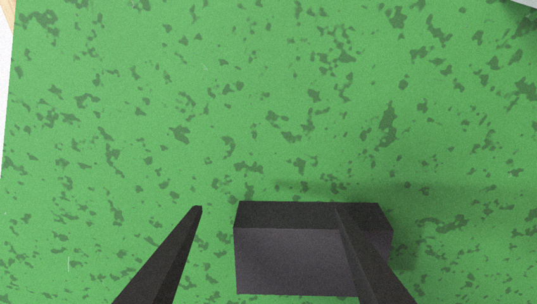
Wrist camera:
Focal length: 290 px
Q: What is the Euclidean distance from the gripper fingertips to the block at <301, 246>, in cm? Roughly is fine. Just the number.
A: 4
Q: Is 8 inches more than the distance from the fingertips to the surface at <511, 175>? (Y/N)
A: Y.
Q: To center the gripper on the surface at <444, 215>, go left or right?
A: right
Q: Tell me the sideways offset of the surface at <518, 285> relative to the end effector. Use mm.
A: right by 184
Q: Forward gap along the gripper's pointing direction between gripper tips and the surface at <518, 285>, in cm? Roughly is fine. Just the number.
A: 3
